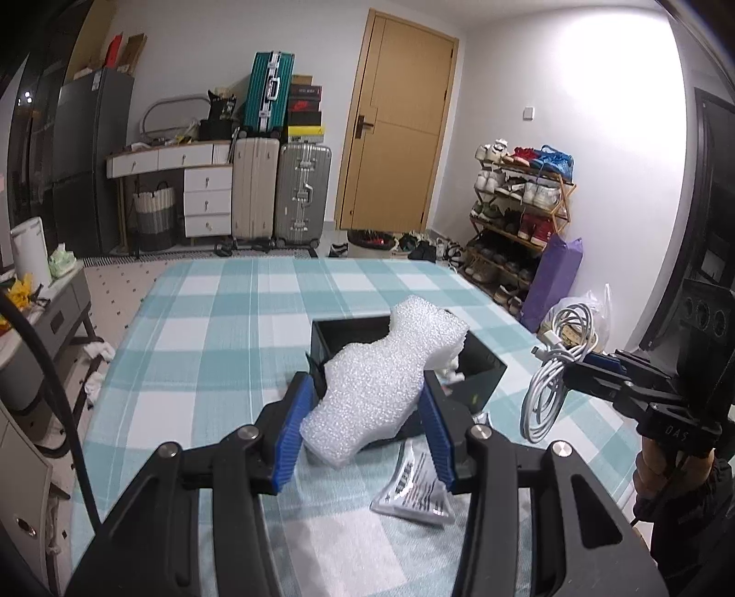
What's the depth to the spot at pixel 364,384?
0.1 m
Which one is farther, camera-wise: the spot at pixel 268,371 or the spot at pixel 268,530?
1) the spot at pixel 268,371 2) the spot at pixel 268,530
1
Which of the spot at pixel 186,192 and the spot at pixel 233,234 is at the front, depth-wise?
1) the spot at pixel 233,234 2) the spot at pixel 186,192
2
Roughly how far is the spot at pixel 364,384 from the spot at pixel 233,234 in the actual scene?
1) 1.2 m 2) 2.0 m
2
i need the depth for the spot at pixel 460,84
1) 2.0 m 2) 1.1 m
1
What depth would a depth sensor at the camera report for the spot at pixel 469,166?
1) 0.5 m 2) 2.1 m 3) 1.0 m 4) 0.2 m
2
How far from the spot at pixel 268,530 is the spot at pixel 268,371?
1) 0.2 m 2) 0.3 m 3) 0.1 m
1
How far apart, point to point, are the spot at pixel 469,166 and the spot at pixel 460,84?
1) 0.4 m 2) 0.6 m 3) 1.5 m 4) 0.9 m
4
